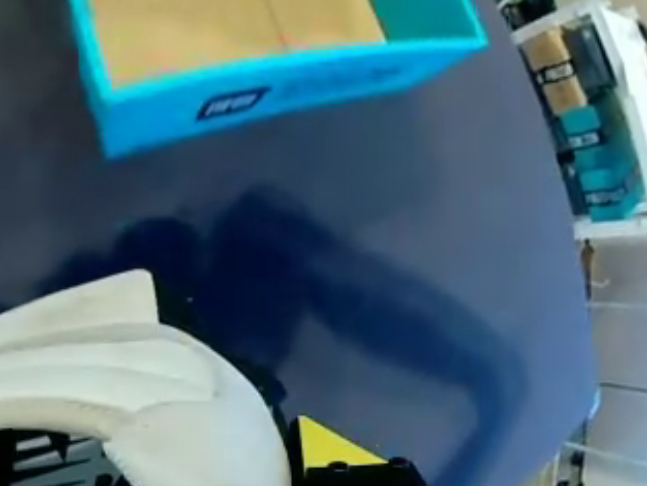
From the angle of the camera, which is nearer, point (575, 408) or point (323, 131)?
point (323, 131)

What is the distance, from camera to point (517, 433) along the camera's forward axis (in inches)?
23.20

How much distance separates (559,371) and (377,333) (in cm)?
40.7

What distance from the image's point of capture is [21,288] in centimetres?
30.9

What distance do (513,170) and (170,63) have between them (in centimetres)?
49.5

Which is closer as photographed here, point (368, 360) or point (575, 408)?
point (368, 360)

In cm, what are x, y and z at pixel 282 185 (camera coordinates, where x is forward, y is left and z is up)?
(43.1, 4.1, 5.8)

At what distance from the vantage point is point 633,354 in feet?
5.373

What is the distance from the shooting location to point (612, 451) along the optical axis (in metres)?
1.723

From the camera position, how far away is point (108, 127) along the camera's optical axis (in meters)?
0.271

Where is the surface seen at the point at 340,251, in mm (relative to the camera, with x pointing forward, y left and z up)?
(456, -17, -9)

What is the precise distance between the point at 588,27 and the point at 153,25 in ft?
4.637

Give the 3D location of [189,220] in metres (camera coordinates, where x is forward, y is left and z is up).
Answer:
(0.385, 0.122, 0.021)

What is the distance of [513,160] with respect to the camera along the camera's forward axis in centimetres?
61.1

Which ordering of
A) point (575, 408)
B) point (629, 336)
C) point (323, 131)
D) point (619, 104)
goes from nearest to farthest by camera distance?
1. point (323, 131)
2. point (575, 408)
3. point (619, 104)
4. point (629, 336)

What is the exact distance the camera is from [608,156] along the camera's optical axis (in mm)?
1292

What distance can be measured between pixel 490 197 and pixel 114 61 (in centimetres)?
49.6

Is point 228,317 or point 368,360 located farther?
point 368,360

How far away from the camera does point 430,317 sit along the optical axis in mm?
509

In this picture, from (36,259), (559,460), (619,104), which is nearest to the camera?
(36,259)

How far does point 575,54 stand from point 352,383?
4.591 ft

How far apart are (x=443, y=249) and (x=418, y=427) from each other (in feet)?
0.723

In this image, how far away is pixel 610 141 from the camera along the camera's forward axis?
4.270 feet
